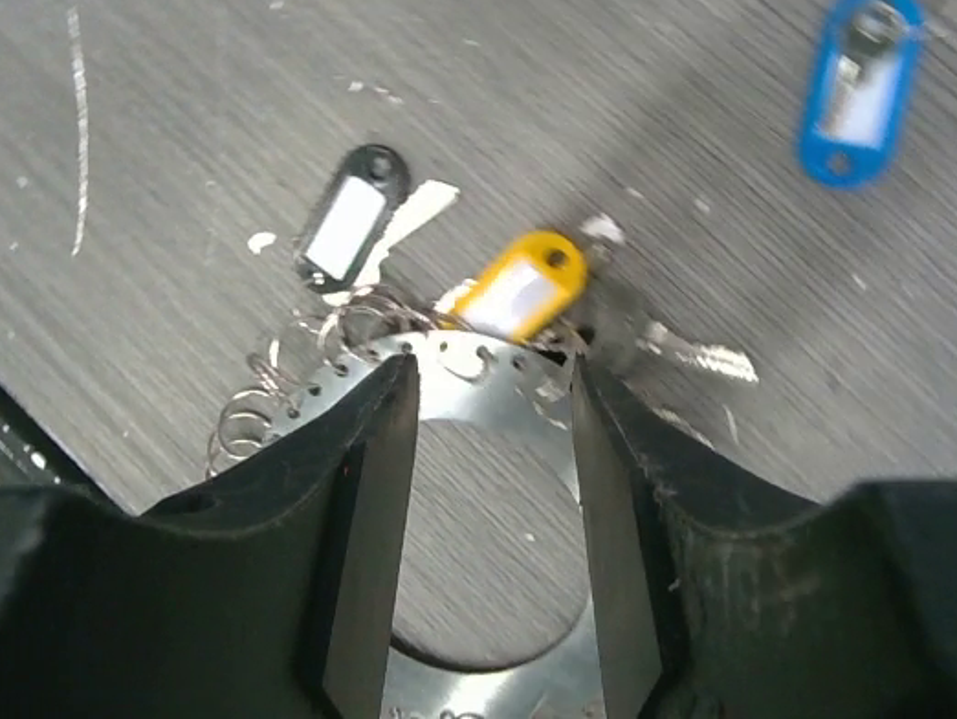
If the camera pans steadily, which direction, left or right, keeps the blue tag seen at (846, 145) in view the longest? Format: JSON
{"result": "right"}
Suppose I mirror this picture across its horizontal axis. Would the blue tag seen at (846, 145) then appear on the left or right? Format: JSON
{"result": "right"}
